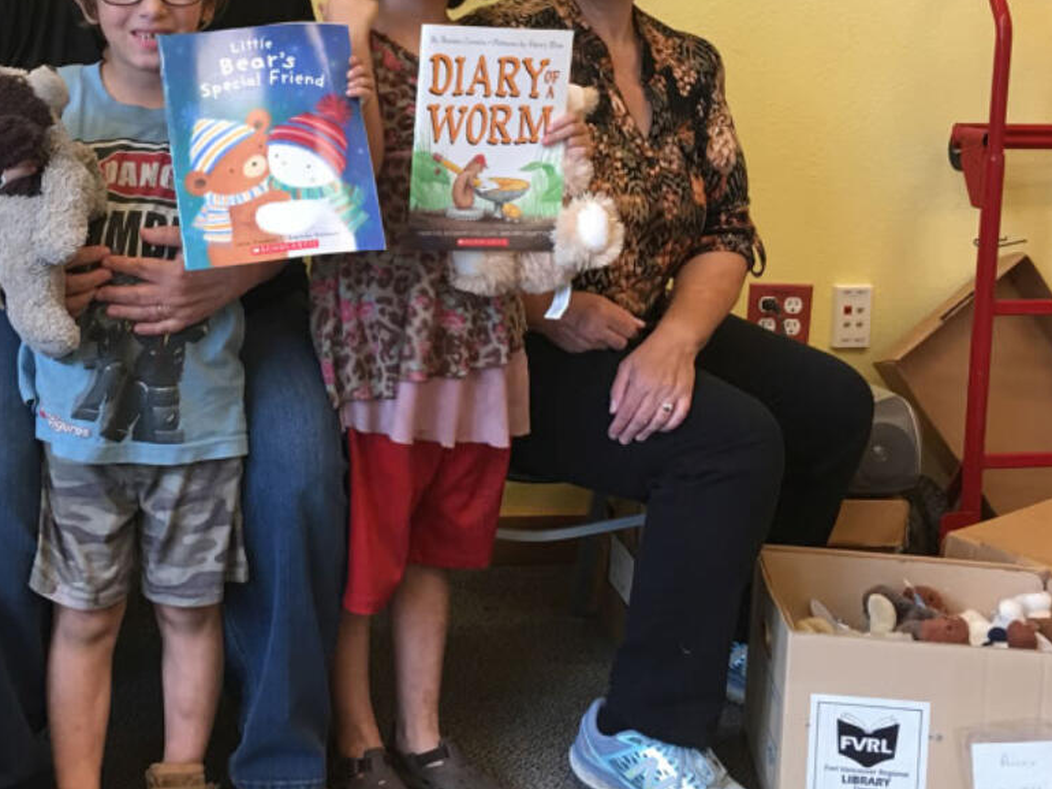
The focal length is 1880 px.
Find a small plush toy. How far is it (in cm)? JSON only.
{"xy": [30, 200], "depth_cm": 207.0}
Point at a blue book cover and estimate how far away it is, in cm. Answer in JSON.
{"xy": [268, 144], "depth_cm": 209.4}
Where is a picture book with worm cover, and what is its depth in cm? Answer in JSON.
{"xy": [487, 138], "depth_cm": 220.7}
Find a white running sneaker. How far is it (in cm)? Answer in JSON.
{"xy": [671, 786], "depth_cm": 234.5}
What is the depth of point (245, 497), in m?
2.24
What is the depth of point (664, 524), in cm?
234.5
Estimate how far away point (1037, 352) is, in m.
3.29
